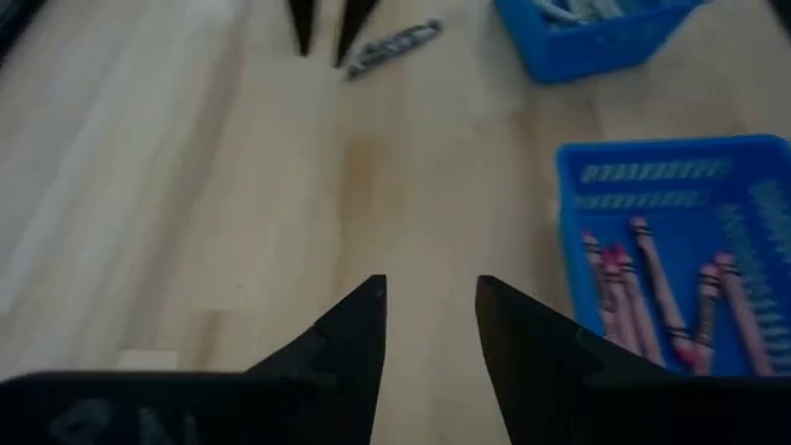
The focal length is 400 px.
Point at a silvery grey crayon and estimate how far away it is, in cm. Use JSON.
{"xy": [380, 51], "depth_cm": 34.5}
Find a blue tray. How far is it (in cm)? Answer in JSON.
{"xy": [707, 186], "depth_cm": 22.8}
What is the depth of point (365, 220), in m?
0.27
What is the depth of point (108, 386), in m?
0.03
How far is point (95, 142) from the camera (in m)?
0.34
